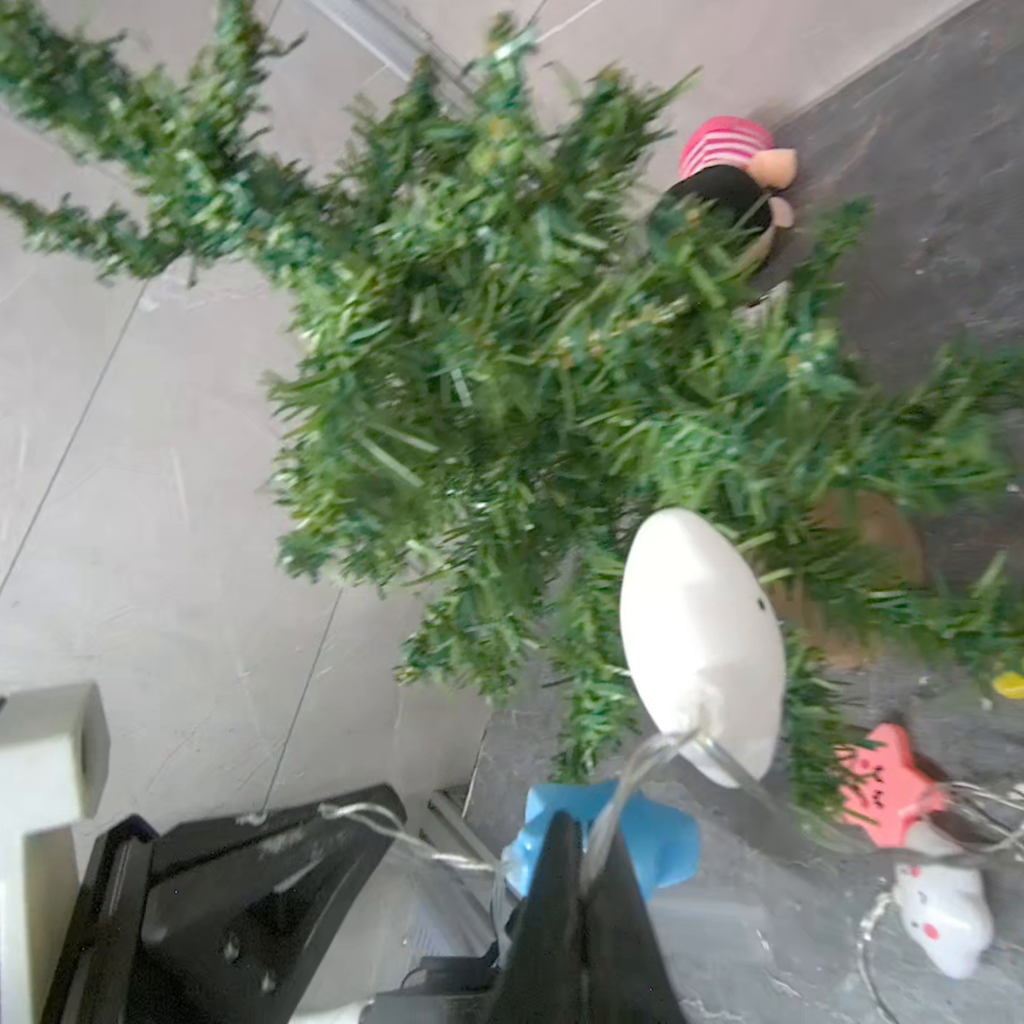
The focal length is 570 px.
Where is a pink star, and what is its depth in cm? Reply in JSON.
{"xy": [893, 798], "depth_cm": 29.3}
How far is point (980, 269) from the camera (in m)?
0.358
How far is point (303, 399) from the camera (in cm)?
16.7
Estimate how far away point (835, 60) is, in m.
0.521
